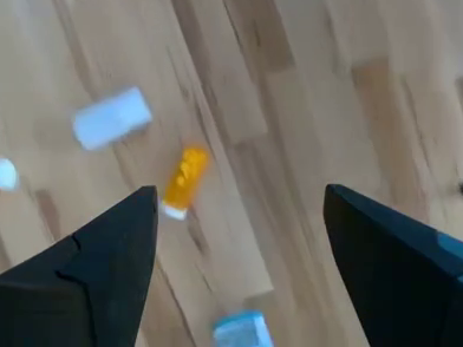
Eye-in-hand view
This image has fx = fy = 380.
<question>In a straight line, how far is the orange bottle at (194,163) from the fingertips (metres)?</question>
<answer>0.235 metres.</answer>
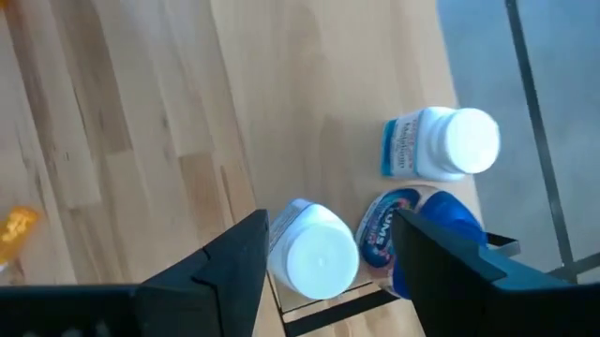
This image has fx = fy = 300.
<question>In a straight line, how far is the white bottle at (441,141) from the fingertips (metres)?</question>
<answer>0.104 metres.</answer>
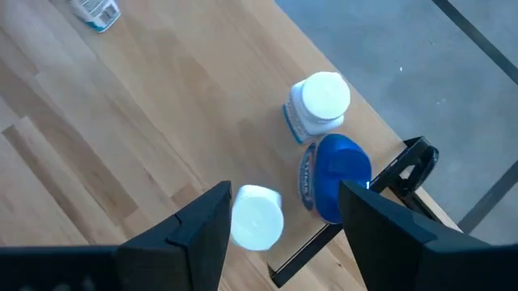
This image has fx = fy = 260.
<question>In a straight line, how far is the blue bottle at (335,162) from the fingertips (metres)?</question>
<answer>0.092 metres.</answer>
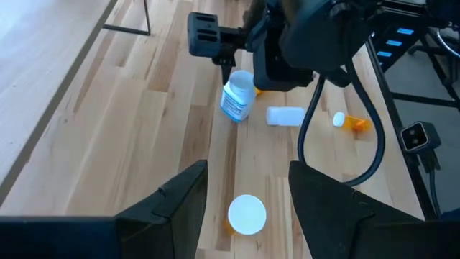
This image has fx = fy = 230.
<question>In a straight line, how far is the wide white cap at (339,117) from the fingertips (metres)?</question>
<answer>0.381 metres.</answer>
